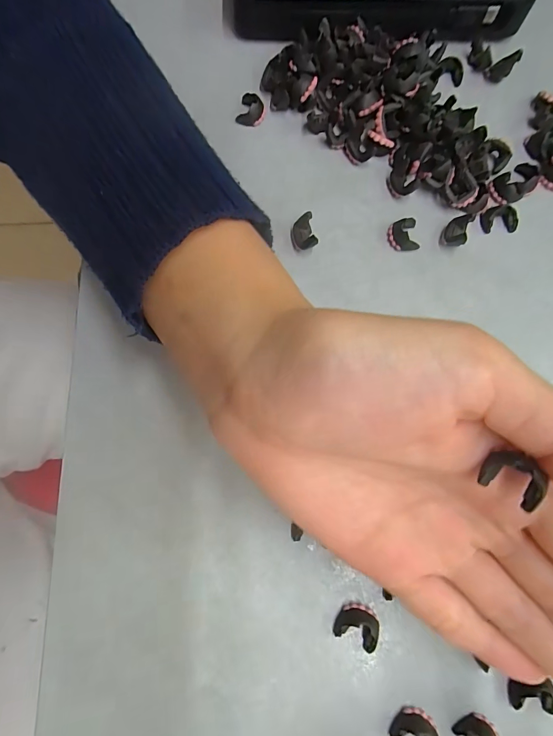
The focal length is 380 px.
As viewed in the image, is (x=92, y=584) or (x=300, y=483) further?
(x=92, y=584)

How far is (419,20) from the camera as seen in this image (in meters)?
0.201

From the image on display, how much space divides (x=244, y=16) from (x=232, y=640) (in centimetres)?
29.2

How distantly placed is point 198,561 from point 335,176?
18.7cm

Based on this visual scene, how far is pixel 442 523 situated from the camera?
0.395 ft

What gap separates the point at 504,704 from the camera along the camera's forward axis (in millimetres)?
141

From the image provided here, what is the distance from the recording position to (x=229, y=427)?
11.6 cm

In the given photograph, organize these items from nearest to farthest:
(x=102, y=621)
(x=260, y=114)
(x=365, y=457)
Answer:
(x=365, y=457)
(x=102, y=621)
(x=260, y=114)

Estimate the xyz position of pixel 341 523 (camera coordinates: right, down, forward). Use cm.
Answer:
(2.1, 4.9, 12.1)

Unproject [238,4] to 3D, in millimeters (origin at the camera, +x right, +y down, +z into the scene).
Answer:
(-20, -188, 198)

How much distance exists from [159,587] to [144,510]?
0.029 m

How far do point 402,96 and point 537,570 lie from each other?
0.204m

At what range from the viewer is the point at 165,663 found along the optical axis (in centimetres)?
14.1

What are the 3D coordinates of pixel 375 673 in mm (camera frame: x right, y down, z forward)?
(37, 114, 143)

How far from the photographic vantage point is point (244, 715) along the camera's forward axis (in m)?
0.139

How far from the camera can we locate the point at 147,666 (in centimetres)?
14.0

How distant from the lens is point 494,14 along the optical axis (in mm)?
202

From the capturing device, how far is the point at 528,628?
11.8 cm

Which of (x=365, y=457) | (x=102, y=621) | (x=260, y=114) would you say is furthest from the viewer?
(x=260, y=114)

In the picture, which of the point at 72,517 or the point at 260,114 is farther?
the point at 260,114

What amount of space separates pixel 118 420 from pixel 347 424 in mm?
106

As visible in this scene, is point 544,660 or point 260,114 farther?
point 260,114
